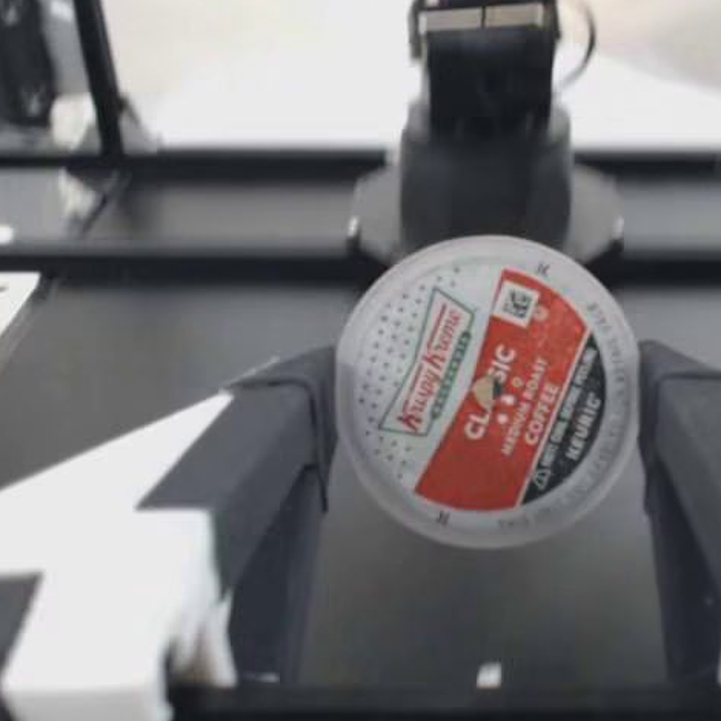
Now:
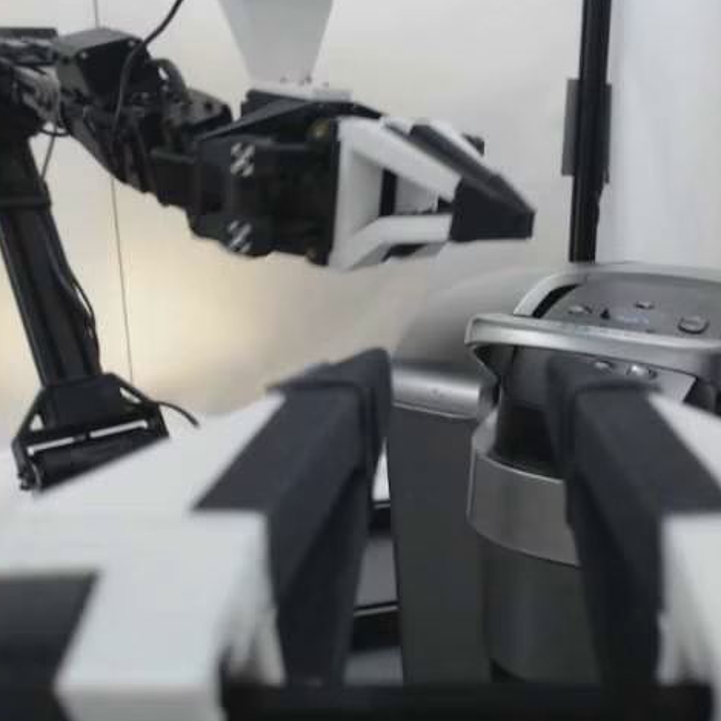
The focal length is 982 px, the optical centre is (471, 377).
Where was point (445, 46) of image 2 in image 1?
out of view
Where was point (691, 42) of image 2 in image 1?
out of view
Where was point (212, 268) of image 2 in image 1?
out of view
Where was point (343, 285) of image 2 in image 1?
out of view
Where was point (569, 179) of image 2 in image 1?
out of view
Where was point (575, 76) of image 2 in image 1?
out of view
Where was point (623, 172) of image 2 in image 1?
out of view
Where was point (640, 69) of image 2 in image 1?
out of view
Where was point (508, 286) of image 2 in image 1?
out of view
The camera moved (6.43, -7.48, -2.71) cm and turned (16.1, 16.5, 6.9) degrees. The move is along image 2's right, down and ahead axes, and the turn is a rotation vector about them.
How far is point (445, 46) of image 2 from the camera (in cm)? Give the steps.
Same point in image 1: out of view, so can't triangulate
Estimated depth ~ 92.0 cm
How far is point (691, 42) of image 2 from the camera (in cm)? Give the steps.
Same point in image 1: out of view, so can't triangulate
Estimated depth ~ 75.9 cm
